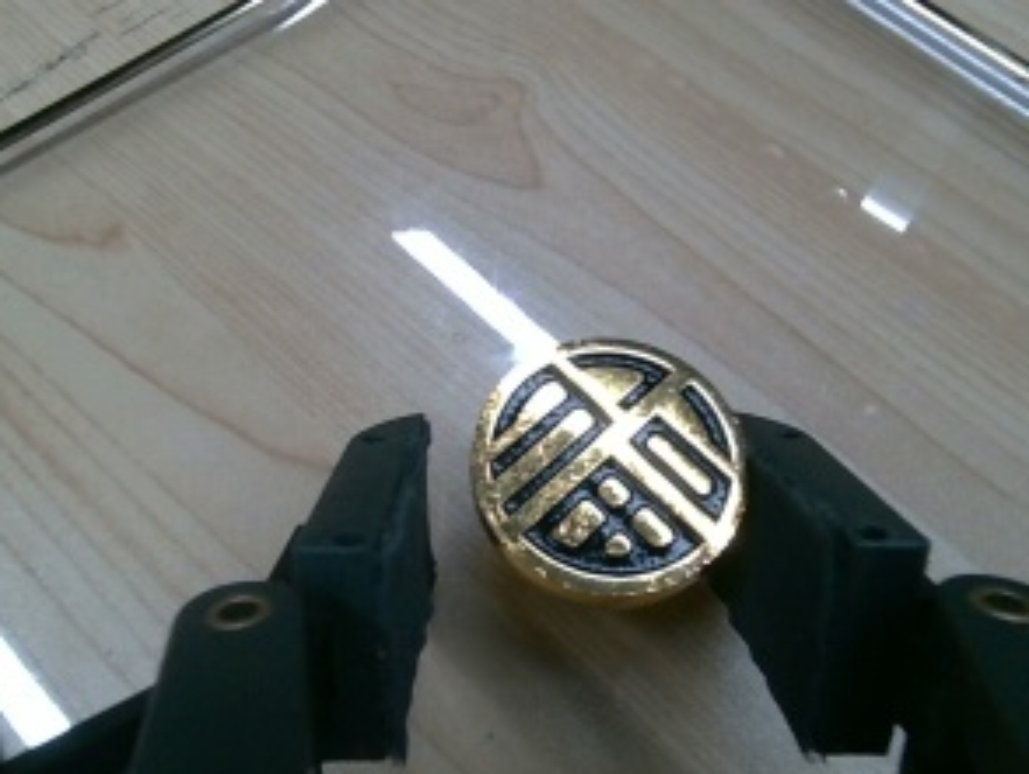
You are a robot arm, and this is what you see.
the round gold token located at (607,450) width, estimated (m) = 0.029
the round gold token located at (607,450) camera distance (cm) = 8.5
